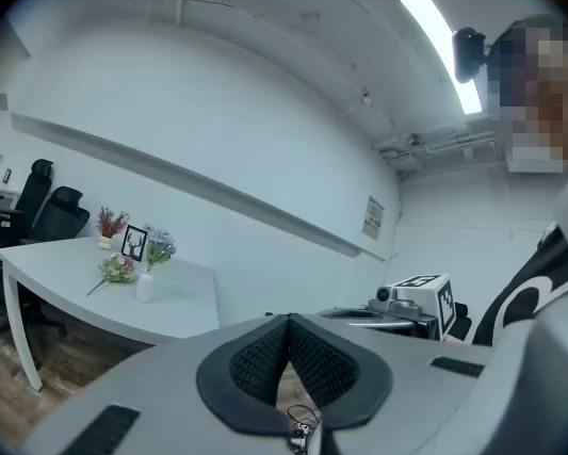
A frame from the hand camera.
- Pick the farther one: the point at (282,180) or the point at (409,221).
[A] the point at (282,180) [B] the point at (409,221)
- [B] the point at (409,221)
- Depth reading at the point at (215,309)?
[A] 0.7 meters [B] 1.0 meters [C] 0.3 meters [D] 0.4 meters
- [A] 0.7 meters
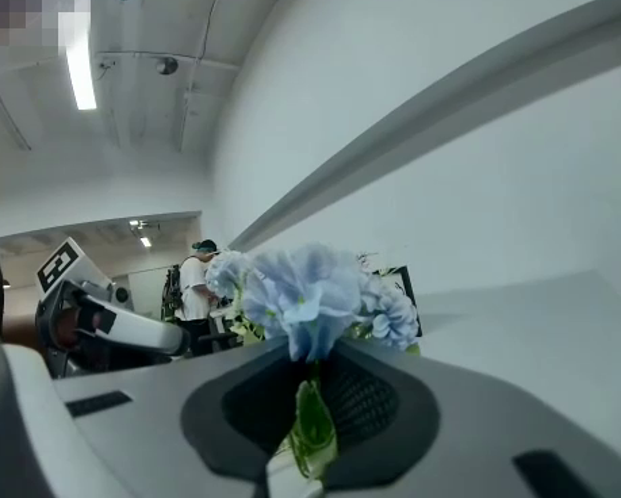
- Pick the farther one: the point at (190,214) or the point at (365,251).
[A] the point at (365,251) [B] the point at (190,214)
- [B] the point at (190,214)
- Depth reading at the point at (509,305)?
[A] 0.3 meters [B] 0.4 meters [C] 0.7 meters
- [B] 0.4 meters
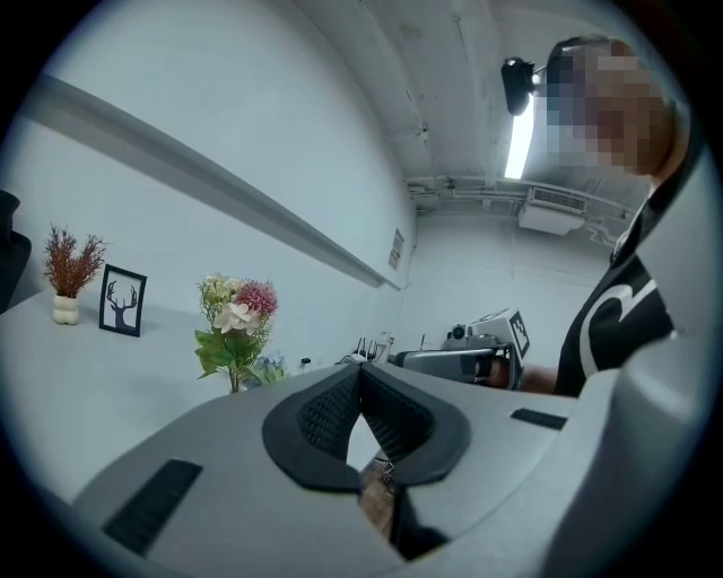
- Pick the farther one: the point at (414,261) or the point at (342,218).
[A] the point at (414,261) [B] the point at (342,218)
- [A] the point at (414,261)
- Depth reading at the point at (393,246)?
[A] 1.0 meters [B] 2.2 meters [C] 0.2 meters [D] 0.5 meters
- [B] 2.2 meters
